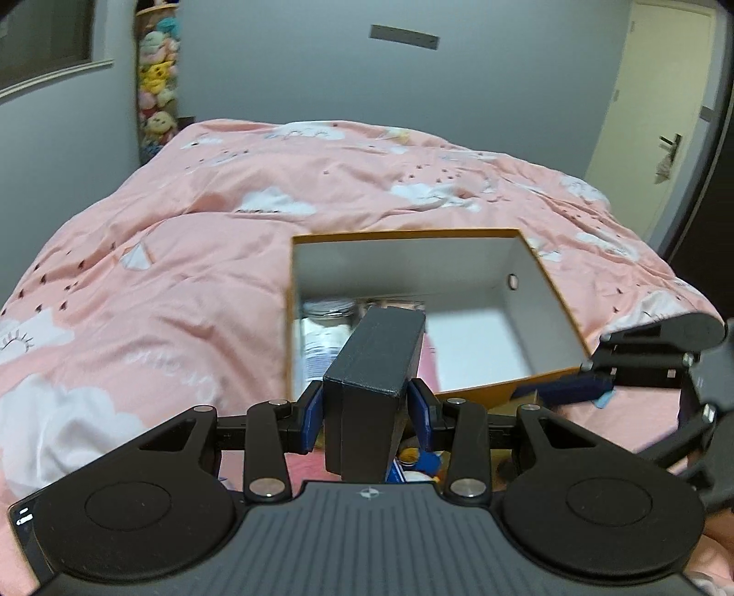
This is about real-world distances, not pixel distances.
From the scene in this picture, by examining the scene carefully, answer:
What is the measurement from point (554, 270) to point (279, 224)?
50.0 cm

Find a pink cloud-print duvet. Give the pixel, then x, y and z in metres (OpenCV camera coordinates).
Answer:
(184, 275), at (-0.233, -0.038, 0.387)

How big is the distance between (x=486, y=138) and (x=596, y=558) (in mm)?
2528

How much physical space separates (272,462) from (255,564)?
0.029 metres

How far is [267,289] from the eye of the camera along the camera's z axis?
404 mm

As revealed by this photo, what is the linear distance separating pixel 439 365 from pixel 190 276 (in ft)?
1.081

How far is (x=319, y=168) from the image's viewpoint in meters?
0.657

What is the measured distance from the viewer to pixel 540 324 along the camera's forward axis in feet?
1.293

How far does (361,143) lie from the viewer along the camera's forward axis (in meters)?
1.014

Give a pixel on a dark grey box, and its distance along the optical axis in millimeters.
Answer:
(374, 381), 121 millimeters

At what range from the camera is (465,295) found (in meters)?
0.495

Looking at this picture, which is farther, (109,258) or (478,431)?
(109,258)

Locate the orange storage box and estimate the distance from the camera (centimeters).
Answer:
[404,235], 40.9 centimeters

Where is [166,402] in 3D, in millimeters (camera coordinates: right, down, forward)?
(-156, 75, 224)

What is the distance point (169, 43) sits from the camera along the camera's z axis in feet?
4.259

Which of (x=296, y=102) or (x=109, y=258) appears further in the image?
(x=296, y=102)

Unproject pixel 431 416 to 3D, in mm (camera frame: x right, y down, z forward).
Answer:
(20, 35, 103)

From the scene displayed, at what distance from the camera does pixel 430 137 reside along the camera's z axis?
3.953 ft

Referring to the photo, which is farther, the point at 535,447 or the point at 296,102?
the point at 296,102

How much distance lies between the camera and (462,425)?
0.089 m
